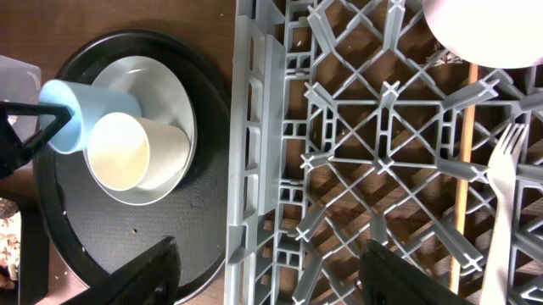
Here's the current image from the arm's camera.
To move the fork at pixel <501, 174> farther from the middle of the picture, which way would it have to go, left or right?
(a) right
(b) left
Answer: (a)
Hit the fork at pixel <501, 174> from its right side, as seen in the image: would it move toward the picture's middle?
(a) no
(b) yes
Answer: (b)
